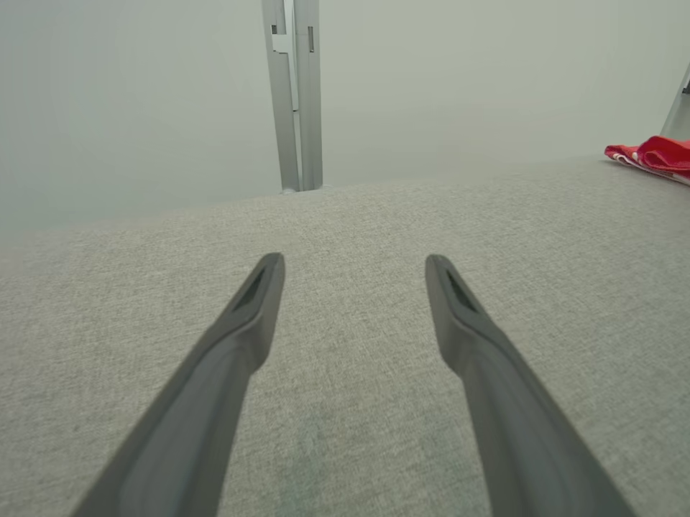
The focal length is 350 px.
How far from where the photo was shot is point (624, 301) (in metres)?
0.196

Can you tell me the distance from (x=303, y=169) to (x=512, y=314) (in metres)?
0.522

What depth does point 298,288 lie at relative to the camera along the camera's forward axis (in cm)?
20.5

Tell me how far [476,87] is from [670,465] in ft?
2.229

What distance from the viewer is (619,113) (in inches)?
31.88

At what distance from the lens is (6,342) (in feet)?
0.562

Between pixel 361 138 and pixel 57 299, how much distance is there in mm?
544

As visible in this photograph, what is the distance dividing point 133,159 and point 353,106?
37.4 centimetres

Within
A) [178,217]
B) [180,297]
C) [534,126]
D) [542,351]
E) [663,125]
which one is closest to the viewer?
[542,351]

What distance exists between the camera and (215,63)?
1.681 ft

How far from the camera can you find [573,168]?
1.336 feet

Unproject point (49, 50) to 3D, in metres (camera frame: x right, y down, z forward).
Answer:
(-0.397, -0.279, 0.441)

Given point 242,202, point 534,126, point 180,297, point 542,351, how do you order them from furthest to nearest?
point 534,126, point 242,202, point 180,297, point 542,351

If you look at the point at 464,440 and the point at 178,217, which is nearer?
the point at 464,440

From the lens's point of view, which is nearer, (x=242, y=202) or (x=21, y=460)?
(x=21, y=460)

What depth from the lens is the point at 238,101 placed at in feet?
1.807

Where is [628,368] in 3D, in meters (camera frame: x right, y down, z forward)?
(0.131, 0.051, 0.160)

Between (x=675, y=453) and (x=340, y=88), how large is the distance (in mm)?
593

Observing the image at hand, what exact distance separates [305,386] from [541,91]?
80.7cm

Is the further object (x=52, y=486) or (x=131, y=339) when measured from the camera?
(x=131, y=339)

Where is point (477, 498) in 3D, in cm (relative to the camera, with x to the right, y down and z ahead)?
(4.5, 8.1, 11.9)

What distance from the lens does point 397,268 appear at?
0.220 meters

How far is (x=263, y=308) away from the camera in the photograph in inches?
3.27
